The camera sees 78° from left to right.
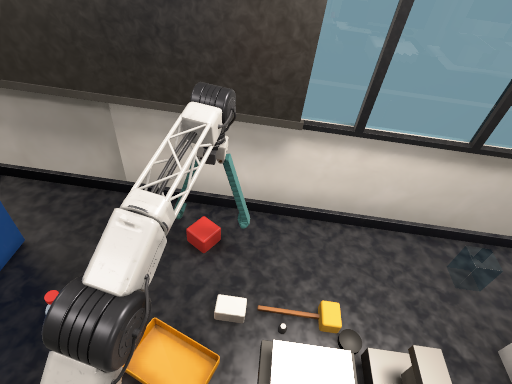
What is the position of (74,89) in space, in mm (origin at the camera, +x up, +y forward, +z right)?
(570, 1754, -1009)

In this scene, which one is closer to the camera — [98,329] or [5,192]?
[98,329]

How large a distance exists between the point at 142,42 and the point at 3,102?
1233 mm

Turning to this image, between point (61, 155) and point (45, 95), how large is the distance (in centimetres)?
48.7

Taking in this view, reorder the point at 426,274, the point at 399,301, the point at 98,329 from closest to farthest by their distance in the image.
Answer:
the point at 98,329, the point at 399,301, the point at 426,274

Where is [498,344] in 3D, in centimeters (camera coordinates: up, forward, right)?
(-47.1, 97.6, 74.9)

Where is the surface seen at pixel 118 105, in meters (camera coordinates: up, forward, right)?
(0.524, 1.912, -0.833)

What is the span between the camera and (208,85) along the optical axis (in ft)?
2.428

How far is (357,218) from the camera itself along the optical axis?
125.0 cm

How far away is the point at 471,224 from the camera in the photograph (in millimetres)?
2284

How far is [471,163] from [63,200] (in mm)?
2199

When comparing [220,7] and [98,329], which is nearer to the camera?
[98,329]

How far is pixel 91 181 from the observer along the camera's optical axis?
125.9 cm

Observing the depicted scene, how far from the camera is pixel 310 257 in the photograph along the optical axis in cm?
114.4

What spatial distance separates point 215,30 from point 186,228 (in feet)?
3.082

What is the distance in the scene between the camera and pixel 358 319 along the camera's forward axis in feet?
3.245

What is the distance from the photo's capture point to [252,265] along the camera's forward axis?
1094 mm

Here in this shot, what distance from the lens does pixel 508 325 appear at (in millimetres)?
1026

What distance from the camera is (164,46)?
1.546 meters

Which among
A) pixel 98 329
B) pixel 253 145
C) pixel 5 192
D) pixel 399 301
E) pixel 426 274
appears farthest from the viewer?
pixel 253 145

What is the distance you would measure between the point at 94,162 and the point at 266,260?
181.0 centimetres

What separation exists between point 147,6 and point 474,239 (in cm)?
172.2

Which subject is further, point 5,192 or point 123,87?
point 123,87
